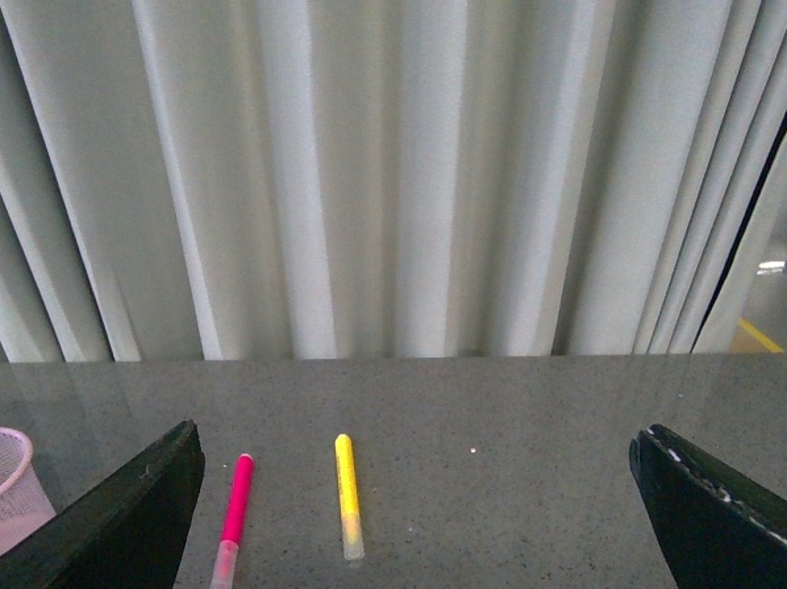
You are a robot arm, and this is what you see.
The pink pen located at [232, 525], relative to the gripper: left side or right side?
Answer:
To reach the pink pen located at [232, 525], the hand has to go left.
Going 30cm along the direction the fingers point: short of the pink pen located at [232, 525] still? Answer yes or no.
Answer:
No.
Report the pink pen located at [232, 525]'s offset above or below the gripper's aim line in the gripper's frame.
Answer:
The up/down move of the end effector in its own frame that lines it up with the pink pen located at [232, 525] is 28.6cm down.
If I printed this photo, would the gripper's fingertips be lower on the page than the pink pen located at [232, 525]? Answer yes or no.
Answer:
No.
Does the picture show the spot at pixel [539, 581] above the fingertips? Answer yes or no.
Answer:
No.
